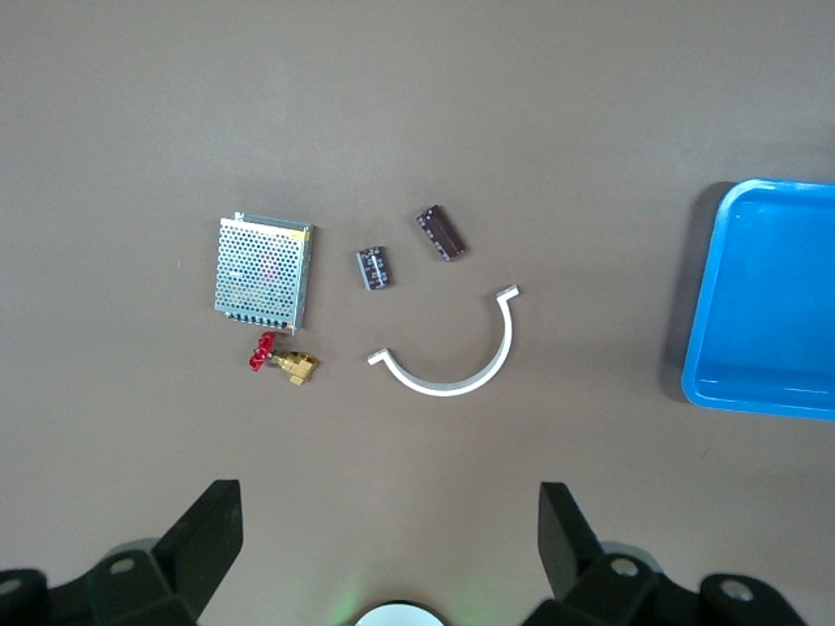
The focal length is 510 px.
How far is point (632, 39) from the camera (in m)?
0.541
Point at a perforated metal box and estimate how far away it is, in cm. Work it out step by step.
Pixel: (262, 251)
Opposite edges: (255, 323), (267, 218)
Size in the image = √((267 − 255)² + (323 − 218)²) = 106 px
True size ≈ 12.5 cm
Depth = focal length × true size / size in the image = 510 × 12.5 / 106 = 60.1 cm
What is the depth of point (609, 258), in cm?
59.4
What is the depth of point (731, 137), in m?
0.556
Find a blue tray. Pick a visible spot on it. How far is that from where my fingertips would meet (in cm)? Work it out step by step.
Where the fingertips would meet: at (389, 509), depth ≈ 16.4 cm
Blue tray: at (761, 351), depth ≈ 60.5 cm
Forward = object depth − fingertip depth = 60.5 − 16.4 = 44.1 cm
Right of the fingertips ≈ 42.0 cm
Down from the fingertips ≈ -2.3 cm
Distance = √(forward² + right² + down²) = √(44.1² + 42.0² + (-2.3)²) = 60.9 cm
